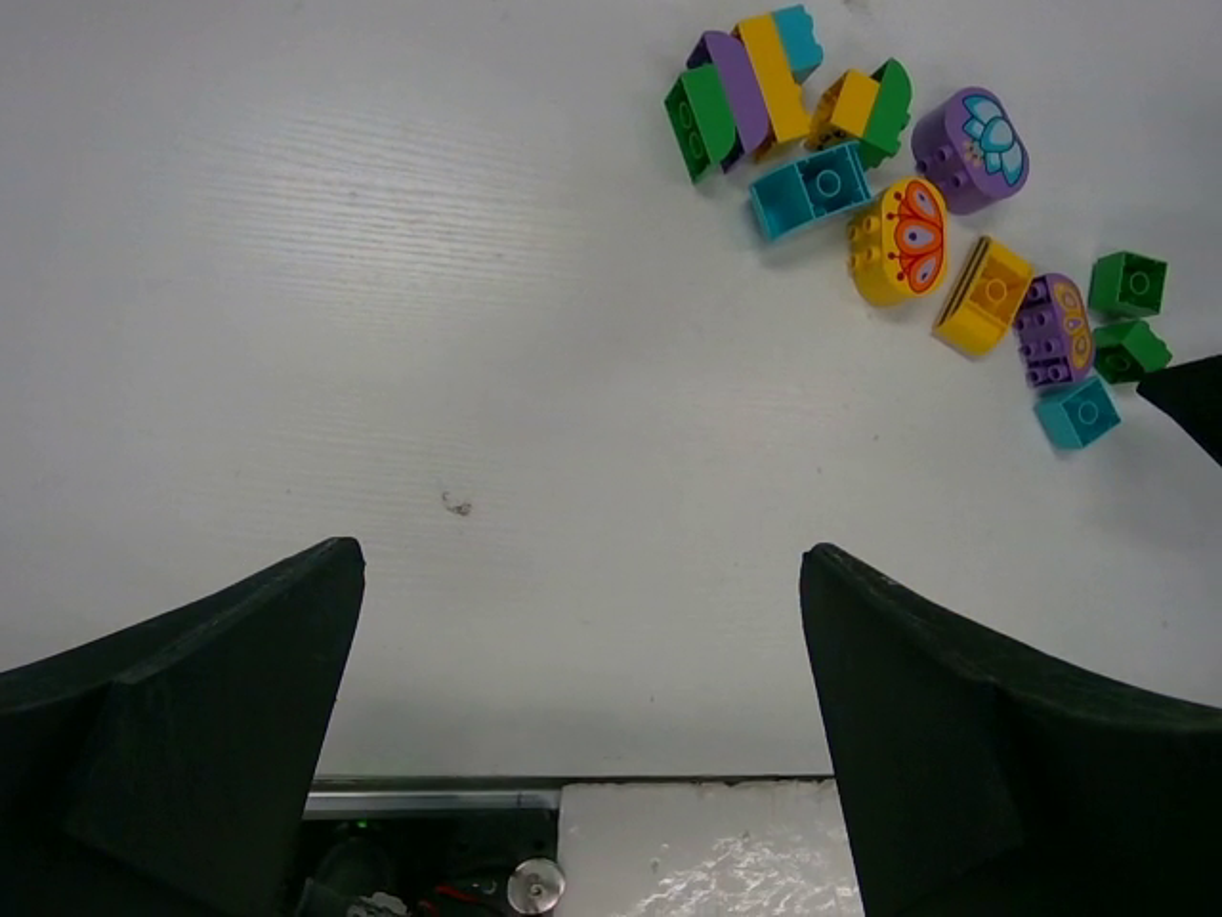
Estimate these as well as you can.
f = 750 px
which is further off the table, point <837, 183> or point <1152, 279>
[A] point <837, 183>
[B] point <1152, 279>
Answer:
[A]
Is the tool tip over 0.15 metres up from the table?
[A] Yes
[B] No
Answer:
[A]
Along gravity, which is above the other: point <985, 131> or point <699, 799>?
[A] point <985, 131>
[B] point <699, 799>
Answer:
[A]
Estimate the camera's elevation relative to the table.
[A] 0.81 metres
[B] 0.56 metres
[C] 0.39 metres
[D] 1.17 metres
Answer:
[C]
